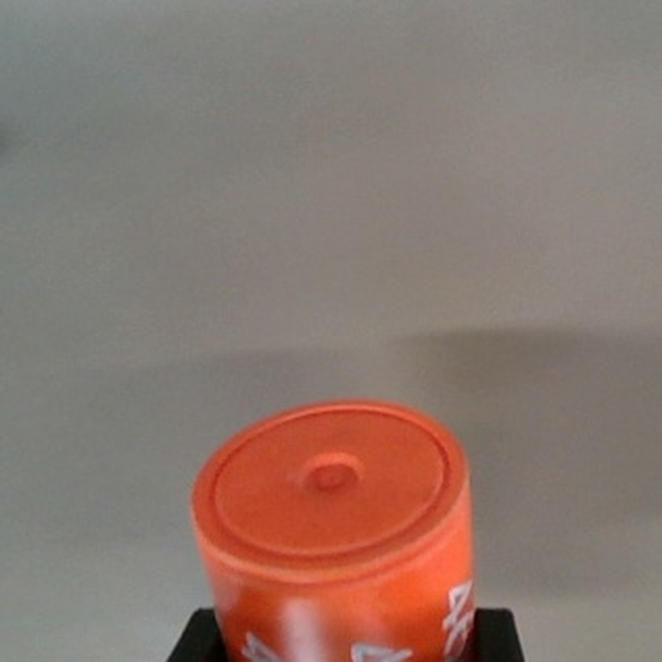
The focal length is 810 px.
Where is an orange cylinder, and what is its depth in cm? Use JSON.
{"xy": [331, 508], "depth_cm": 12.7}
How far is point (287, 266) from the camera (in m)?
0.18
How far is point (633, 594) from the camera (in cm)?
22.9
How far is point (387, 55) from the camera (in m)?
0.16
